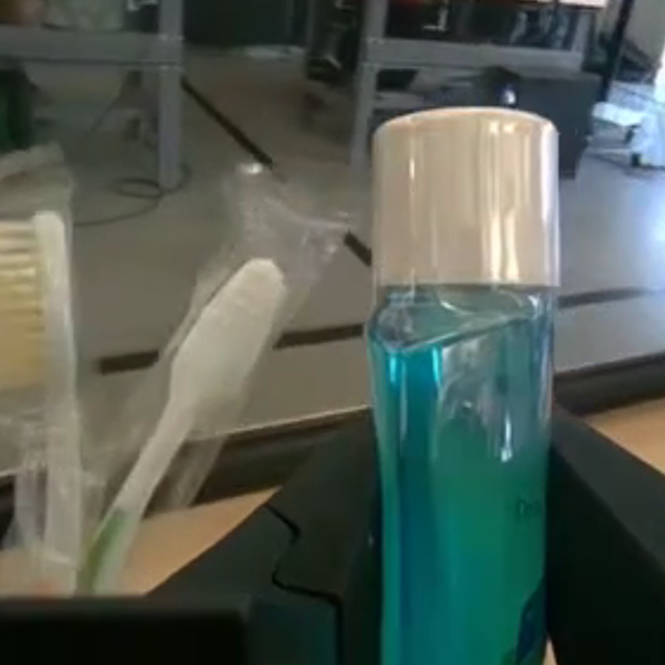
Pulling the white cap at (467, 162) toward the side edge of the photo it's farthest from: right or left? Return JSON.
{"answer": "left"}

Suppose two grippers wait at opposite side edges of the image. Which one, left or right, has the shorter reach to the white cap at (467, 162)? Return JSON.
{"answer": "right"}

